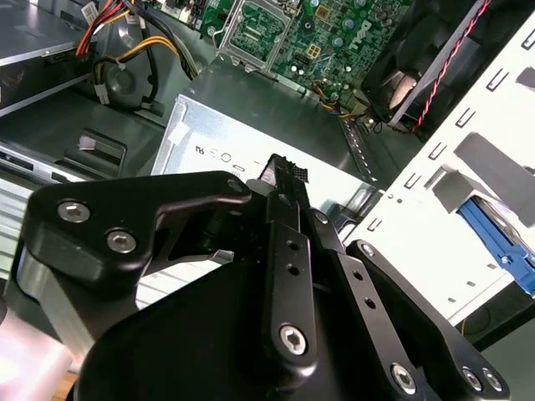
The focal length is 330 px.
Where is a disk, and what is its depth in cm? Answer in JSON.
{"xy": [495, 238], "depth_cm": 30.6}
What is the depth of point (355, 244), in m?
0.119
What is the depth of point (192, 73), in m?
0.307
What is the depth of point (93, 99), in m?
0.337
